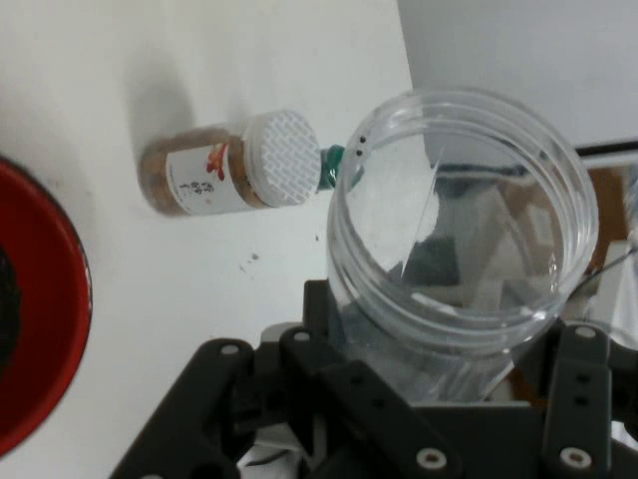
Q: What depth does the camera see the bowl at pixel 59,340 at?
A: ~330mm
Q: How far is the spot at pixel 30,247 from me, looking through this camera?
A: ~333mm
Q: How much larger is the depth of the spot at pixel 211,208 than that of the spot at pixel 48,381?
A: ~101mm
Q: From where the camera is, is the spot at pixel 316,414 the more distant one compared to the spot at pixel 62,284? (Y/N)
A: N
